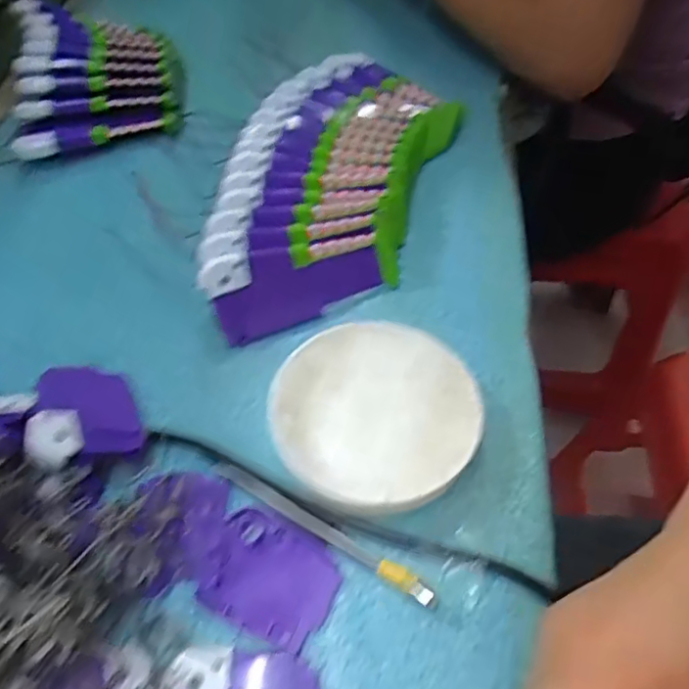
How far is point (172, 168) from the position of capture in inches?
18.35

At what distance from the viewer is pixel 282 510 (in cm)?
30.1

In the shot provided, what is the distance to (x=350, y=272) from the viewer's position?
0.38 metres

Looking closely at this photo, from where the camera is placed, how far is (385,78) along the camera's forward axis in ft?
1.58

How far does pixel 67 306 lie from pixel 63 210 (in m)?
0.09

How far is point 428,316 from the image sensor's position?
0.39 meters

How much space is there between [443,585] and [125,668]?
0.14 meters

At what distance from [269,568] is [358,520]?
48 millimetres

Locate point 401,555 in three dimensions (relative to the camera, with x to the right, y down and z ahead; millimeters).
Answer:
(27, 101, 293)

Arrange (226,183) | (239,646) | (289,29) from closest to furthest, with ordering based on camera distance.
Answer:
(239,646), (226,183), (289,29)

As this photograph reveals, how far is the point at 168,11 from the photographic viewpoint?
0.68m

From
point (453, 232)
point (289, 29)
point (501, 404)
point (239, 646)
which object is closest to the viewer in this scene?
point (239, 646)

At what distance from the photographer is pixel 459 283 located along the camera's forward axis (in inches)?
16.12

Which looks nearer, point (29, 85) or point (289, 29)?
point (29, 85)

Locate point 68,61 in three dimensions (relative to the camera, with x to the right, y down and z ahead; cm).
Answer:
(-21.8, -22.4, 48.6)

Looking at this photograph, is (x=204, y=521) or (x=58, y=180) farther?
(x=58, y=180)

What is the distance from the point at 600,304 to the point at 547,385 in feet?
1.03

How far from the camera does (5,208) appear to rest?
0.44 meters

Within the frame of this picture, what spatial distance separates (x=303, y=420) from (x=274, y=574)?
75 mm

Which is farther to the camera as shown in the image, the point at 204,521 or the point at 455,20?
the point at 455,20

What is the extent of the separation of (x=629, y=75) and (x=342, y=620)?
558mm

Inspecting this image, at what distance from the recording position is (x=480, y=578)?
0.29m

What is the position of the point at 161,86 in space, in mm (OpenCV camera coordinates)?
(-146, -206, 491)
